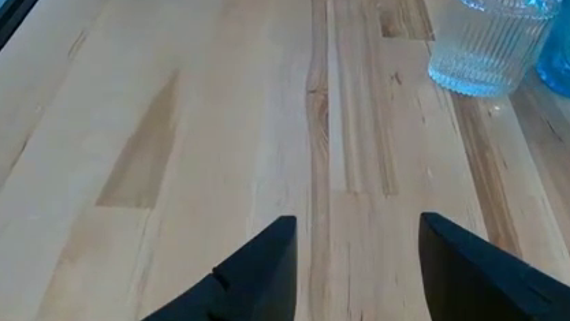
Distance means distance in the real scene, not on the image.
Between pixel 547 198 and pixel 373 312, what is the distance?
133 millimetres

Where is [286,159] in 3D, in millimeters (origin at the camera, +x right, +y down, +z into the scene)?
(1, -1, 266)

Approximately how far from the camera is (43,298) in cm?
21.0

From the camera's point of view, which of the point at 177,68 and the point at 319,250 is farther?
the point at 177,68

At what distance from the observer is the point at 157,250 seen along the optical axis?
22.6 centimetres

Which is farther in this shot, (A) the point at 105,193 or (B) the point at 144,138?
(B) the point at 144,138

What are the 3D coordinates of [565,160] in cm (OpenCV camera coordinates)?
(18.2, 0.0, 27.3)

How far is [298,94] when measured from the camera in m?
0.30

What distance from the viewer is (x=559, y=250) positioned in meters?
0.23

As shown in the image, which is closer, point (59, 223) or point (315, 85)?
point (59, 223)

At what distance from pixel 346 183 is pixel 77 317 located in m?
0.15

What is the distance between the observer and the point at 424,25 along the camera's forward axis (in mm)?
363

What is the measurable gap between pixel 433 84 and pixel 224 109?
0.497ft

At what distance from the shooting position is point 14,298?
0.21 metres

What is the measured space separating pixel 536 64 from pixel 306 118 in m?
0.19

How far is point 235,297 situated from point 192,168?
200mm

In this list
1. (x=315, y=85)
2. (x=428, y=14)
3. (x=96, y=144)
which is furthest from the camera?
(x=428, y=14)

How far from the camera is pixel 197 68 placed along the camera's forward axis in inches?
12.39

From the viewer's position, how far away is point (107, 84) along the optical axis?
0.990 feet

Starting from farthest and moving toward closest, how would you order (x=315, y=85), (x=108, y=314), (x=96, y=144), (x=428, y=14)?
(x=428, y=14), (x=315, y=85), (x=96, y=144), (x=108, y=314)

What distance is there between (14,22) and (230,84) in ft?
0.56

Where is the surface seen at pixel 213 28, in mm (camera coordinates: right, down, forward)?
(-54, -103, 347)

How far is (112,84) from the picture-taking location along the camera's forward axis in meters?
0.30
